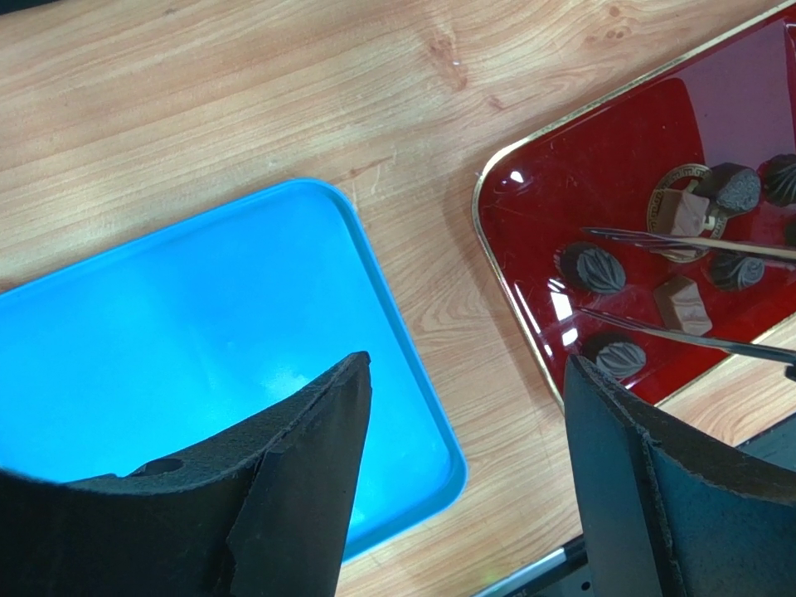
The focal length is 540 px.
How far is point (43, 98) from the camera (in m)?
0.208
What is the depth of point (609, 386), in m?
0.117
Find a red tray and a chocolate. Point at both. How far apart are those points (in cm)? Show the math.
Red tray: at (758, 98), depth ≈ 30.1 cm
Chocolate: at (677, 297), depth ≈ 29.7 cm
Gap across the image ≈ 12.2 cm
Depth gap = 30.1 − 29.7 = 0.4 cm
Distance = √(gap across the image² + depth gap²) = √(12.2² + 0.4²) = 12.2 cm
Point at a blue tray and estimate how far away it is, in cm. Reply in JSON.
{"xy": [99, 367], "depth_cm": 23.2}
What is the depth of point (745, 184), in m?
0.292
